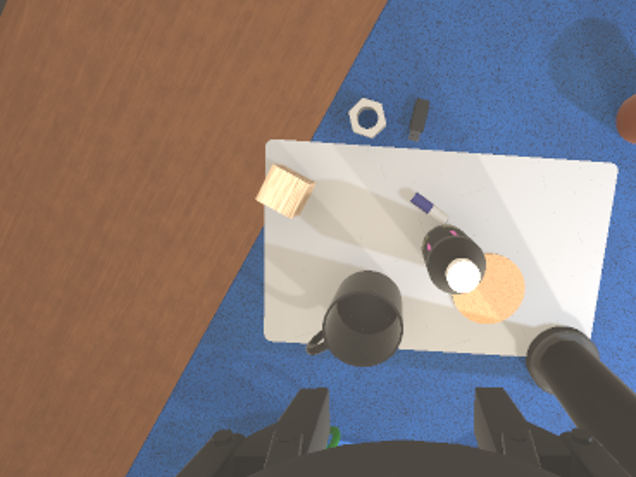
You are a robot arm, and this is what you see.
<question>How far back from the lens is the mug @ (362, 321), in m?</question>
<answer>0.523 m.</answer>
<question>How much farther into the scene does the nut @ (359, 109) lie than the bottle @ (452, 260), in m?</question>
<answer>0.098 m.</answer>
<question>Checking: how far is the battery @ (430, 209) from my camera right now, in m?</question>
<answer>0.473 m.</answer>
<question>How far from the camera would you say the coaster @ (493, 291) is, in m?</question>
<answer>0.483 m.</answer>
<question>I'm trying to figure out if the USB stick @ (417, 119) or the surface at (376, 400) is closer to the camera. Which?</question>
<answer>The USB stick @ (417, 119).</answer>
